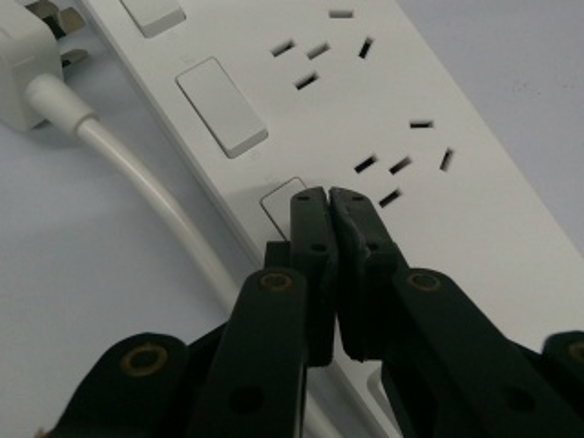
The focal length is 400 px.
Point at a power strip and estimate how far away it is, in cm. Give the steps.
Location: (300, 90)
Endpoints: (237, 234), (451, 80)
Apparent span = √((451 − 237)² + (234 − 80)²) = 264 px
True span ≈ 8.4 cm
Distance = focal length × true span ÷ apparent span = 400 × 8.4 ÷ 264 = 12.7 cm
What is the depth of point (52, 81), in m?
0.112
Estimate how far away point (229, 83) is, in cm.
11.7
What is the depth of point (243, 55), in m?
0.120
